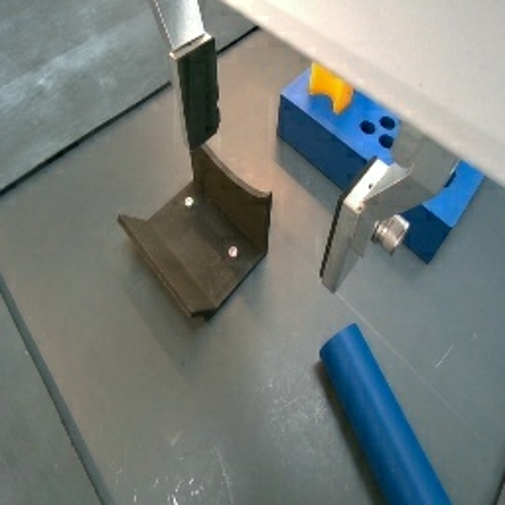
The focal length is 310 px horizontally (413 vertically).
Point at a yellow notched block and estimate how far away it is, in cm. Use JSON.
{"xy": [326, 89], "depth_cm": 38.4}
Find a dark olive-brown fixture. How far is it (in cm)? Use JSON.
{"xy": [198, 247], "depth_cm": 33.8}
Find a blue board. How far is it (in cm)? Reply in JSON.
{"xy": [346, 141], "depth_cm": 35.1}
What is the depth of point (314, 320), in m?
0.31
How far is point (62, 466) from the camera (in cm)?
23.5
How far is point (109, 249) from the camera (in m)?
0.34
